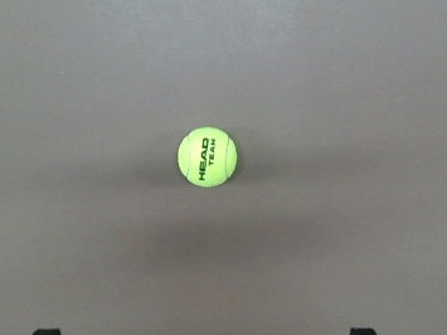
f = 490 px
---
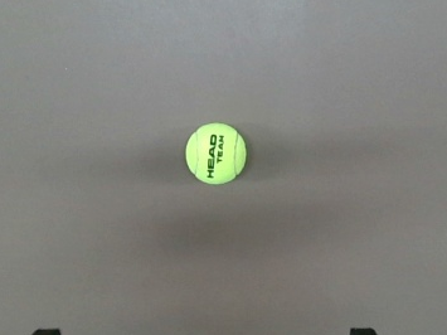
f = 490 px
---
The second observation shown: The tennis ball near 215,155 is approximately 66 millimeters in width.
